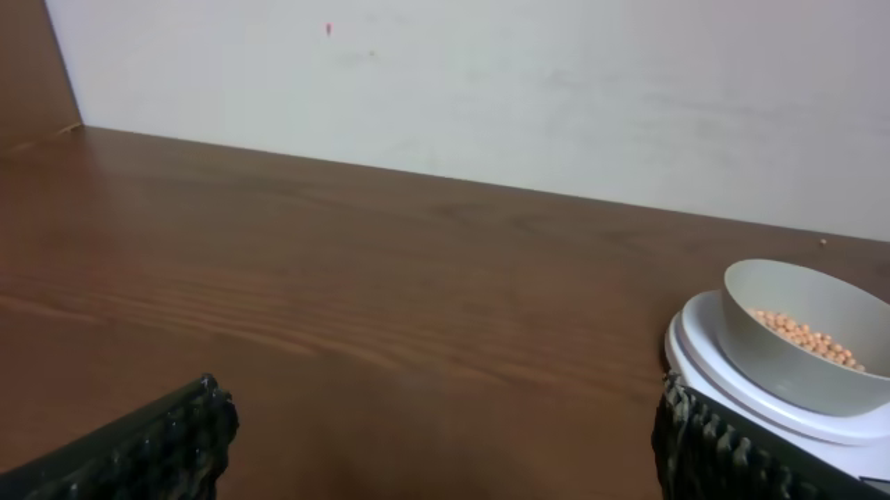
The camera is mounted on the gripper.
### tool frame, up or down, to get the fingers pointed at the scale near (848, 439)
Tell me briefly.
Move down.

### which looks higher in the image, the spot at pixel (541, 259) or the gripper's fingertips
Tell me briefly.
The spot at pixel (541, 259) is higher in the image.

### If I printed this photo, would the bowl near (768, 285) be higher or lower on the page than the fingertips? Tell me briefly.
In the photo, the bowl near (768, 285) appears higher than the fingertips.

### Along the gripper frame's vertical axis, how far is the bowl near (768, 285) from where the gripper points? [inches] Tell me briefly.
Go 4.0 inches down.

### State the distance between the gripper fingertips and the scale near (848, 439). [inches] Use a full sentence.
The separation between the fingertips and the scale measures 12.2 inches.

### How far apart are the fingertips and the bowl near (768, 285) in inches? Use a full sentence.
The straight-line distance between the gripper tips and the bowl is 13.5 inches.

